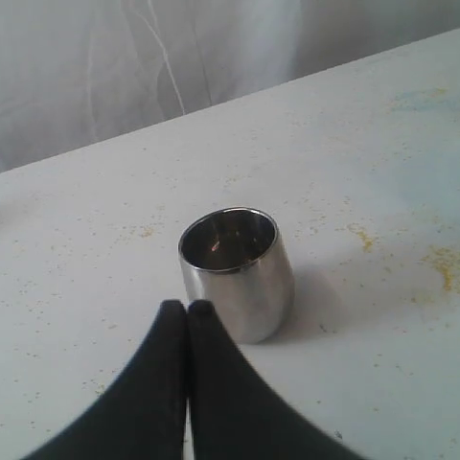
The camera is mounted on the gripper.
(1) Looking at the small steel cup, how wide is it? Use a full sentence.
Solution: The real width of the small steel cup is roughly 7.2cm.
